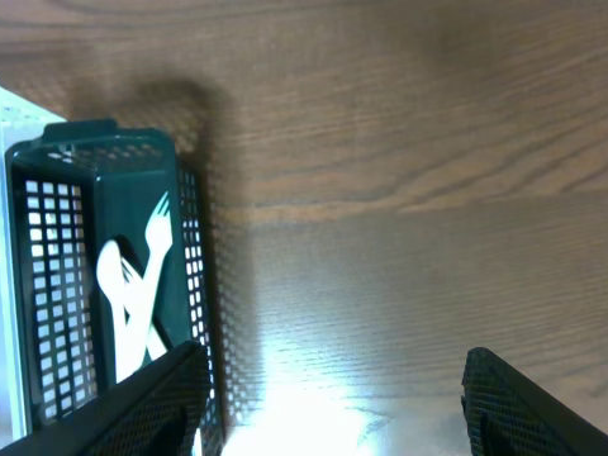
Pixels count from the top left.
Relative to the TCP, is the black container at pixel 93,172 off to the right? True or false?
False.
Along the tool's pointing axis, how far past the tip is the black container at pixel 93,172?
0.274 m ahead.
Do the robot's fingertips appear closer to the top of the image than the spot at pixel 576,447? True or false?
True.
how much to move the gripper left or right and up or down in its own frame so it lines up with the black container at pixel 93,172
It's 0.214 m to the left and 0.036 m down.
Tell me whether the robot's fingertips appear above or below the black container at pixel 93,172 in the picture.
The robot's fingertips appear below the black container at pixel 93,172 in the picture.
